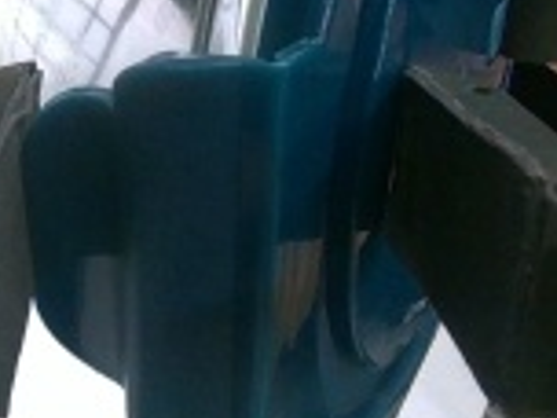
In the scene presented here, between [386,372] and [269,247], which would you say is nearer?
[269,247]

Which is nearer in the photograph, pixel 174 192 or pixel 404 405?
pixel 174 192

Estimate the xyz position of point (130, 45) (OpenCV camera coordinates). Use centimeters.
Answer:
(-2.2, -2.5, 11.6)

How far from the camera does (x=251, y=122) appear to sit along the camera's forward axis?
9.0 cm

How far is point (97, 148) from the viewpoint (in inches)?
3.82

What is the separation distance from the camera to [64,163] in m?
0.098

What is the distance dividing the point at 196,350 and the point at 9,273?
0.027m

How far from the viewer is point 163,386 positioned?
106 mm

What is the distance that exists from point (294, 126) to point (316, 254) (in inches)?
0.89

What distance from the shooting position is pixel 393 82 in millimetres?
108

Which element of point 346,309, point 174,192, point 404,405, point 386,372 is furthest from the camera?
point 404,405

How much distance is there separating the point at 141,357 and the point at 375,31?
52 mm

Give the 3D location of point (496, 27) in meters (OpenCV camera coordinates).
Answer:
(0.044, -0.037, 0.167)

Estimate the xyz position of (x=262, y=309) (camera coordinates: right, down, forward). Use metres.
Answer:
(-0.002, 0.012, 0.100)

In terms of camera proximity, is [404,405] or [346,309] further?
[404,405]

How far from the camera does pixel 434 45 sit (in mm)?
137

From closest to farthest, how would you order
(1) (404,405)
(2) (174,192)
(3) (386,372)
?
(2) (174,192)
(3) (386,372)
(1) (404,405)

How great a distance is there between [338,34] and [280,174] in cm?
1.9

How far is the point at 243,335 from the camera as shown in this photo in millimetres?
101

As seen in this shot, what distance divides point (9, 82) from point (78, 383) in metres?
0.323

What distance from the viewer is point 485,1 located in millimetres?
157

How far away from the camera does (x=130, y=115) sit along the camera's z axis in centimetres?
9.1

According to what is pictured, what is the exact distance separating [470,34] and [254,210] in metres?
0.079
